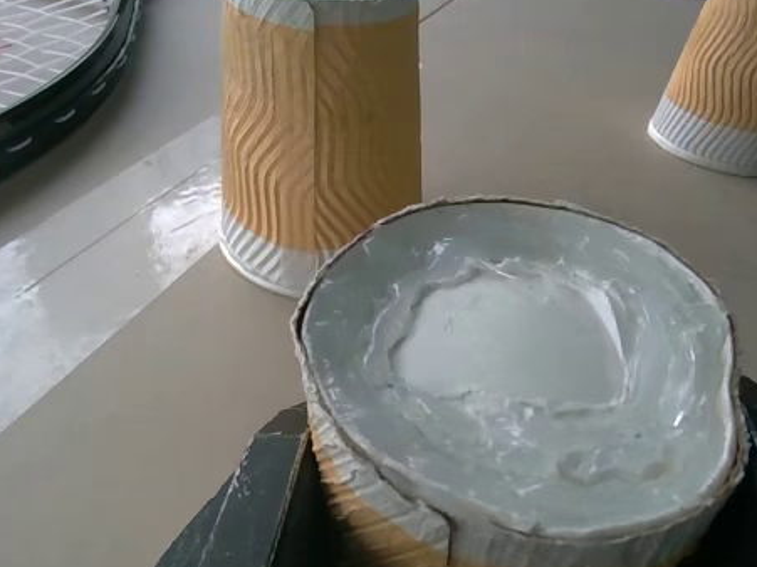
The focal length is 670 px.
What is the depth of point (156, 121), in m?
0.271
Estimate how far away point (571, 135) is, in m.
0.306
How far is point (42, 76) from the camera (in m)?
0.271
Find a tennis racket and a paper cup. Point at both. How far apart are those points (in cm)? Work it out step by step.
Tennis racket: pixel (17, 46), depth ≈ 28.9 cm
Paper cup: pixel (319, 36), depth ≈ 16.2 cm
Difference across the image ≈ 16.9 cm
Depth difference = 28.9 - 16.2 = 12.7 cm
Total distance = sqrt(difference across the image^2 + depth difference^2) = sqrt(16.9^2 + 12.7^2) = 21.1 cm
